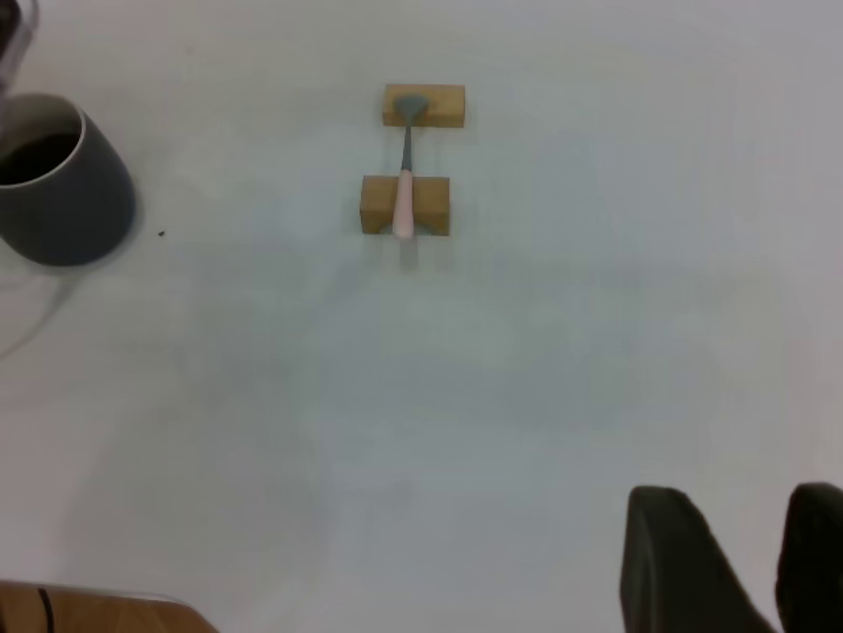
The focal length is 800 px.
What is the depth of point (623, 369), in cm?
50.4
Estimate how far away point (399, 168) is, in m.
0.586
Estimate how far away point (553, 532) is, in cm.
45.7
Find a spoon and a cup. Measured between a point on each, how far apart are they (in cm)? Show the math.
Spoon: pixel (406, 178), depth ≈ 54.4 cm
Cup: pixel (59, 198), depth ≈ 49.7 cm
Offset across the image ≈ 21.3 cm
Depth offset = 54.4 − 49.7 = 4.7 cm
Straight-line distance = √(offset across the image² + depth offset²) = √(21.3² + 4.7²) = 21.8 cm
